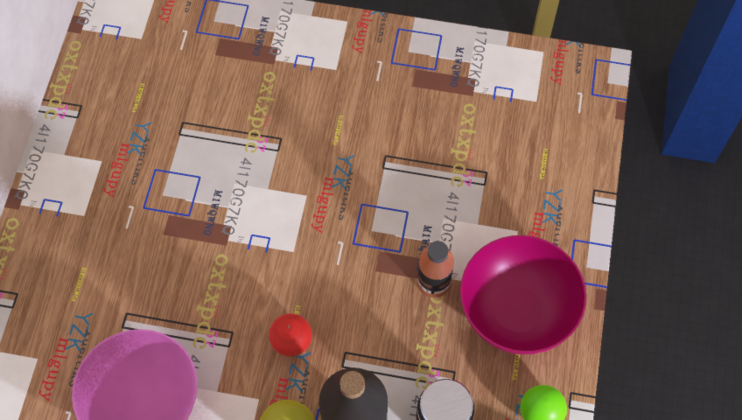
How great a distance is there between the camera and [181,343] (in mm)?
1733

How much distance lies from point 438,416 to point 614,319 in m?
1.222

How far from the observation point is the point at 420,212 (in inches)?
71.92

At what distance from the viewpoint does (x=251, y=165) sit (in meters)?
1.863

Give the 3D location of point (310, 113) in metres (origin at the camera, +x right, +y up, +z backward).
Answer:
(-0.101, 0.161, -1.905)

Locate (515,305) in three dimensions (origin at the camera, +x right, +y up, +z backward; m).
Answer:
(0.222, -0.147, -1.754)

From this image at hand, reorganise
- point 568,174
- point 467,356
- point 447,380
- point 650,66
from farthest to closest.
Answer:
point 650,66 → point 568,174 → point 467,356 → point 447,380

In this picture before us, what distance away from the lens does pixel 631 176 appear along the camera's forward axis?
2872 mm

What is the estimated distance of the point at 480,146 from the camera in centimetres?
187.8

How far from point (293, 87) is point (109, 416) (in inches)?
24.50

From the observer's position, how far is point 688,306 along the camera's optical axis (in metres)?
2.723

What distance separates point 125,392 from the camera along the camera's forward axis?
5.565ft

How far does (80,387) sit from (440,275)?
546 millimetres

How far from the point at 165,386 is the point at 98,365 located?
10.3cm

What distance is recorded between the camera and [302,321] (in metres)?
1.694

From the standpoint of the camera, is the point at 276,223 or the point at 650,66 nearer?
the point at 276,223

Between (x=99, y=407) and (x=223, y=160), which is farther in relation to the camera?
(x=223, y=160)
